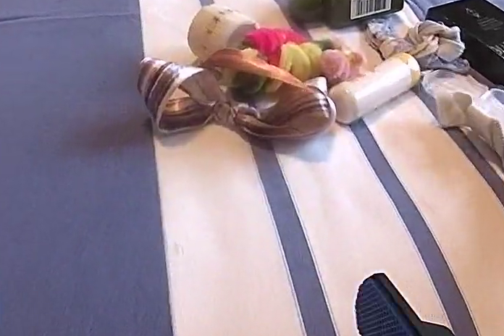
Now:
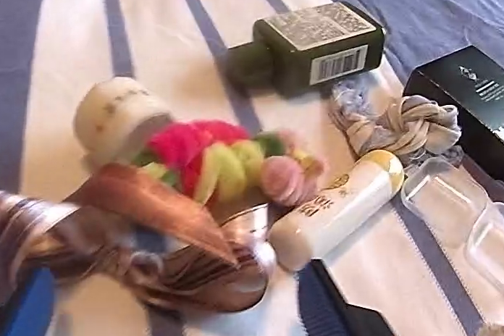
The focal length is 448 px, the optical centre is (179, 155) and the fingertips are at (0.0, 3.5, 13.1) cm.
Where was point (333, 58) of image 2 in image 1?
out of view
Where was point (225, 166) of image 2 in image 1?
[296, 55]
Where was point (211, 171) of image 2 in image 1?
[287, 57]
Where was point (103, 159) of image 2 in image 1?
[214, 49]
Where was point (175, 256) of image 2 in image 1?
[265, 110]
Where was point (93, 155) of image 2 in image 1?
[204, 52]
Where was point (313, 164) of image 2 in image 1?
[356, 57]
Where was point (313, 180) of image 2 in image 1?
[356, 67]
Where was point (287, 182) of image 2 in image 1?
[339, 65]
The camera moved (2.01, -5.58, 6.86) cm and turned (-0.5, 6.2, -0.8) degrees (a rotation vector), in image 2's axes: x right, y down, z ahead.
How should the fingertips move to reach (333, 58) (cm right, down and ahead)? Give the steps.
Same point in image 1: out of view, so can't triangulate
Depth: about 20.2 cm
Right of the camera: about 7.4 cm
Down from the camera: about -4.7 cm
From the fingertips = (right, down, depth) - fingertips = (7.4, -4.7, 20.2) - (0.0, 3.5, 13.1) = (7.4, -8.2, 7.1) cm
Between the fingers? no
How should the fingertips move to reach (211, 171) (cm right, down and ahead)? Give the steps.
Same point in image 1: (287, 57)
Lens distortion: small
Without the rotation = (287, 57) rotated by (0.5, -6.2, 0.8) degrees = (238, 56)
Shift in y = 56 - 171 = -115 px
Pixels from centre = 56 - 155 = -99 px
Depth = (focal length * move down - pixels from centre * move ahead) / shift = (448 * (-5.58) - (-99) * 6.86) / (-115) = (-2499.84 - (-679.14)) / (-115) = -1820.7 / (-115) = 15.8 cm
Right of the camera = (x - centre x) * depth / focal length = (211 - 179) * 15.8 / 448 = 1.1 cm
Down from the camera = (y - centre y) * depth / focal length = (171 - 155) * 15.8 / 448 = 0.6 cm
From the fingertips = (right, down, depth) - fingertips = (1.1, 0.6, 15.8) - (0.0, 3.5, 13.1) = (1.1, -2.9, 2.7) cm
Between the fingers? no
